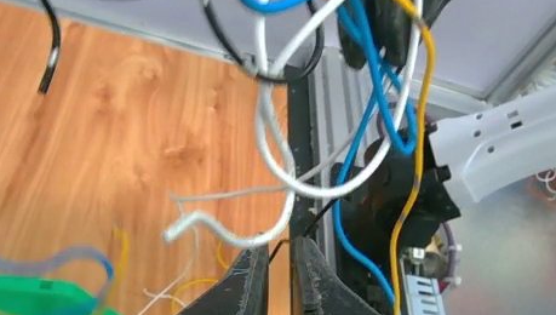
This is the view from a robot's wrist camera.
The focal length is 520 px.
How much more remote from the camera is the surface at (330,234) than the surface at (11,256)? 12.3cm.
